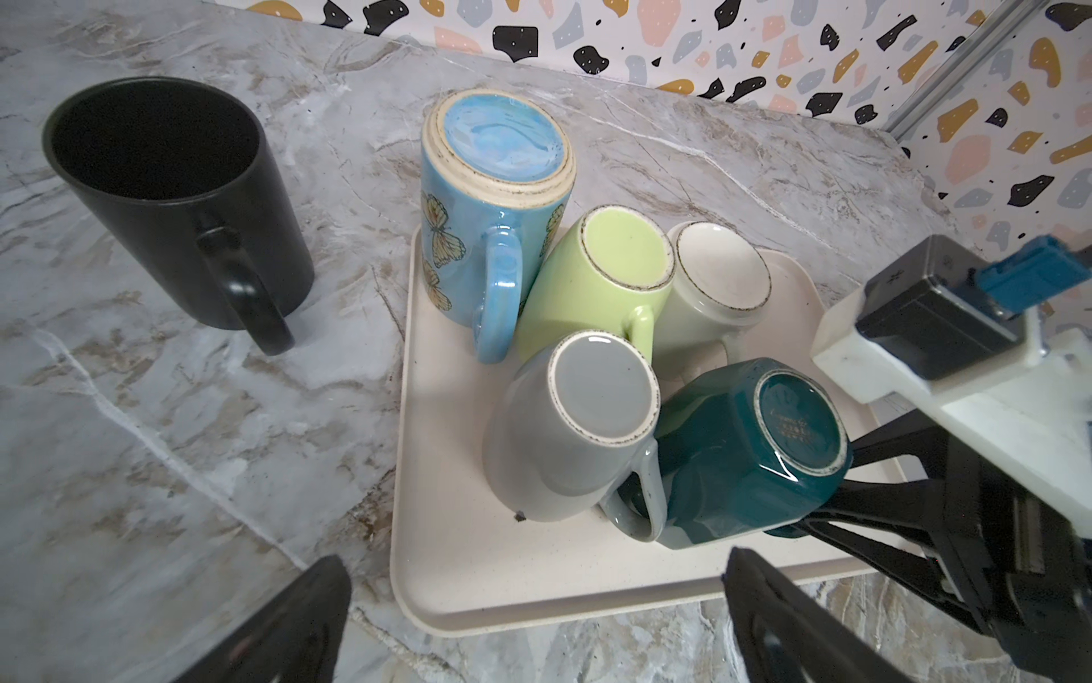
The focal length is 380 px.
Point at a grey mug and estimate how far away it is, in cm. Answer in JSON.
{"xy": [567, 431], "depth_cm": 15.1}
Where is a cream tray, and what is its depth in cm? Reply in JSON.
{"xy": [472, 562], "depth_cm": 21.2}
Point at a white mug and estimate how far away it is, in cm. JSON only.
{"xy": [715, 283], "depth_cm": 24.1}
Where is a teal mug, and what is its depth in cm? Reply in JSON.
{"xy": [744, 456], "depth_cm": 16.7}
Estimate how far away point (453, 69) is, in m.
0.409
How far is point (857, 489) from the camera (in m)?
0.175
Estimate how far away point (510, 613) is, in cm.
20.5
